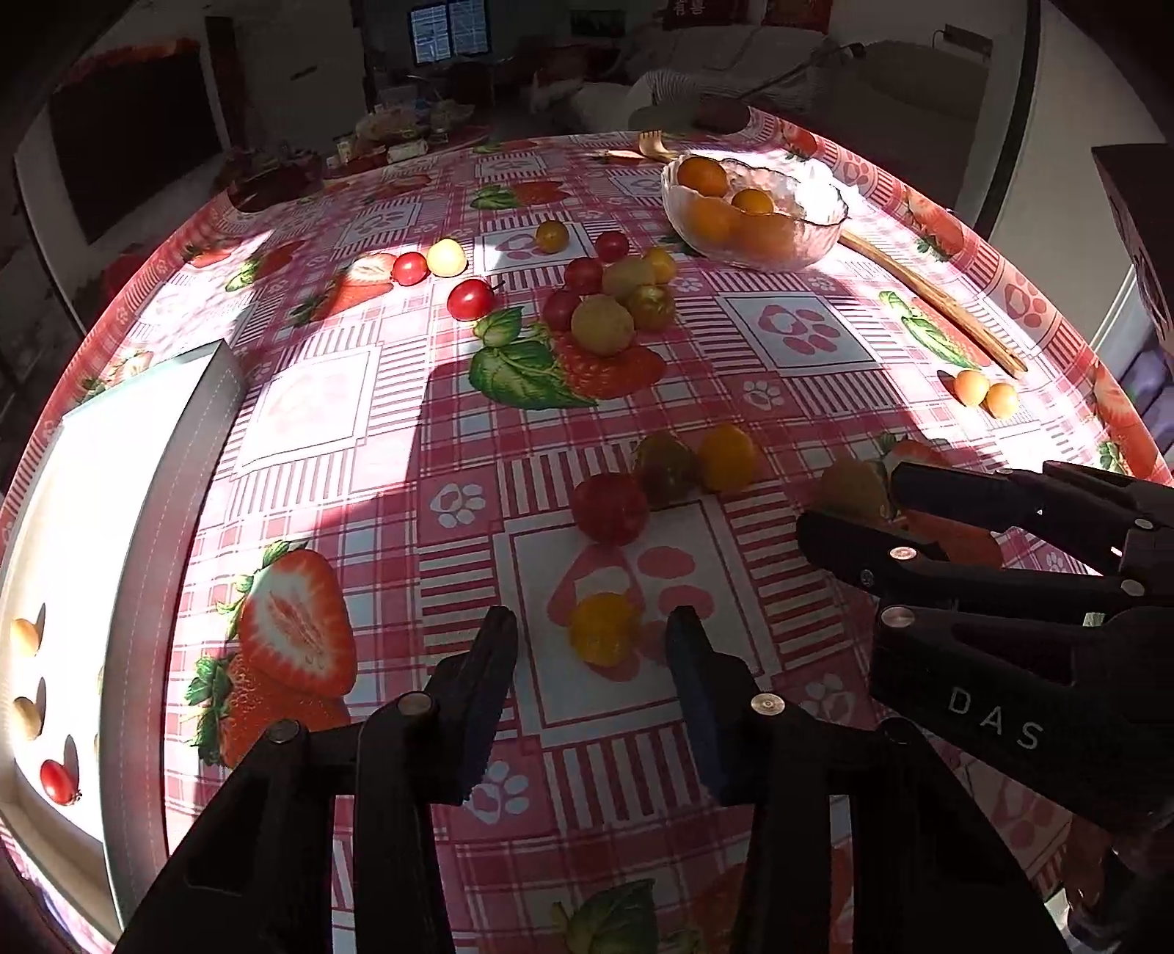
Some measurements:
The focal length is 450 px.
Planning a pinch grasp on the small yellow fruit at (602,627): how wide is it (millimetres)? 19mm
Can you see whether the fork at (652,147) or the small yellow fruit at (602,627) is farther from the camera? the fork
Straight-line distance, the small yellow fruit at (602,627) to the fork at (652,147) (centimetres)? 53cm
